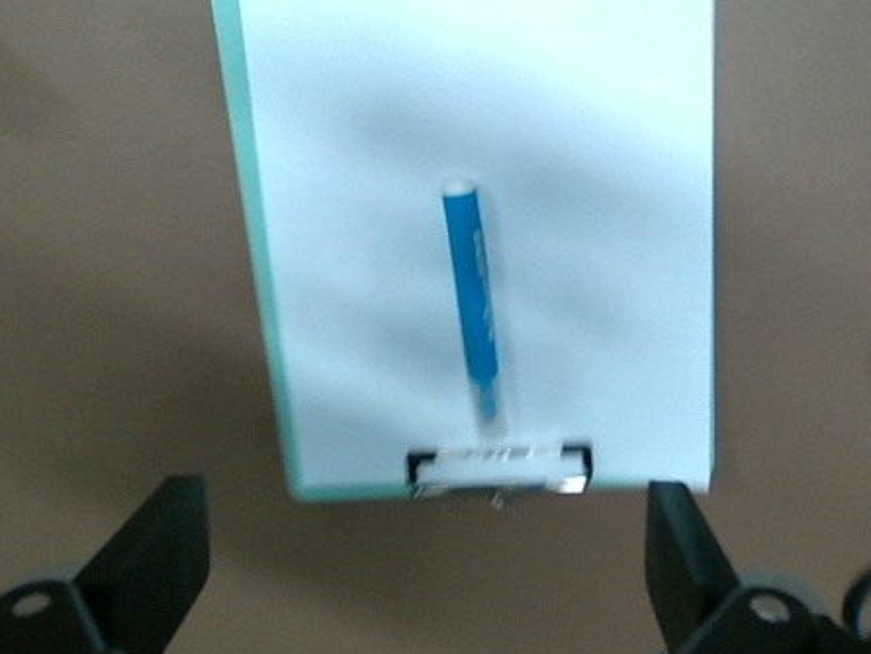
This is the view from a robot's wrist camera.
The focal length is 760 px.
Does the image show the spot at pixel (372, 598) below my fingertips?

yes

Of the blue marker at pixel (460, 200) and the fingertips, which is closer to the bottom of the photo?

the fingertips

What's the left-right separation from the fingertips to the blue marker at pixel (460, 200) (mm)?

2 mm to the right

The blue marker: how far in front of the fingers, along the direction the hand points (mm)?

191 mm

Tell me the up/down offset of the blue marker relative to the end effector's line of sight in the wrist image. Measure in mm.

49 mm up

